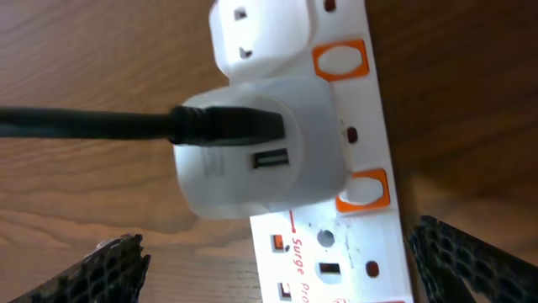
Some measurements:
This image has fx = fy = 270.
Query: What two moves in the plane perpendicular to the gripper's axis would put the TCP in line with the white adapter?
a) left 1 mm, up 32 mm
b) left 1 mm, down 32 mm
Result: a
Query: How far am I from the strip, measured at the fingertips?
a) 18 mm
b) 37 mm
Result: b
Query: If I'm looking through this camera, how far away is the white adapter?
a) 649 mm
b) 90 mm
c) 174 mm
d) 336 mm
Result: b
